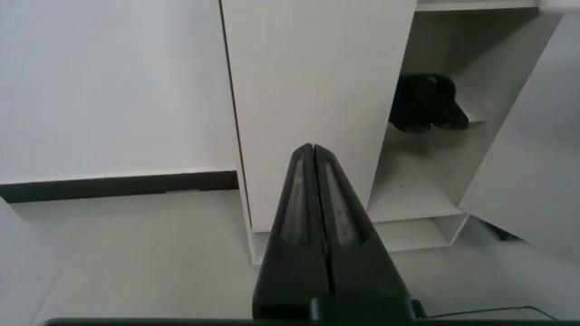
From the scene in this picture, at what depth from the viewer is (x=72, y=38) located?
2.078ft

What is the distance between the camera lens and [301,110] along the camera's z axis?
0.492 metres

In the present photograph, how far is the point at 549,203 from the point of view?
0.582 metres

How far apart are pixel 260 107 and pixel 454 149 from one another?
51.5cm

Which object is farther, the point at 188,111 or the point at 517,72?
the point at 188,111

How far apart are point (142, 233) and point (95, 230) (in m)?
0.137

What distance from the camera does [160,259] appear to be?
0.756 metres

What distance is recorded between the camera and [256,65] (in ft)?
1.435

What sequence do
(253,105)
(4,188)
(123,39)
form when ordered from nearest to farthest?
(253,105)
(123,39)
(4,188)

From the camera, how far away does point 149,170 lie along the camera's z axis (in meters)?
0.875

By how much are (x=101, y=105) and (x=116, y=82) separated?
81 mm

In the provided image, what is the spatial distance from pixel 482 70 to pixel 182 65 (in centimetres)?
67.1

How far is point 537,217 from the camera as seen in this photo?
0.604m

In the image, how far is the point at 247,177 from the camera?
578 millimetres

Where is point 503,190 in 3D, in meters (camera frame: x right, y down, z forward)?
(0.457, 0.050, 0.620)

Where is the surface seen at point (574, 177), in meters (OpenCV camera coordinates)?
(0.531, 0.019, 0.541)

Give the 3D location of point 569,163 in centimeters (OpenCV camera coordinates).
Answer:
(51.9, -0.7, 53.8)

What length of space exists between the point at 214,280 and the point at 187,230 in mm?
178

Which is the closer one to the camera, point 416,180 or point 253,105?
point 253,105

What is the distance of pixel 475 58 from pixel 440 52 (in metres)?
0.122

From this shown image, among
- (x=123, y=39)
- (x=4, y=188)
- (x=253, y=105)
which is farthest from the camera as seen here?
(x=4, y=188)

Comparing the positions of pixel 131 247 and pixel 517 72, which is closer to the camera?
pixel 517 72

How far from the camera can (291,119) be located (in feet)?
1.646
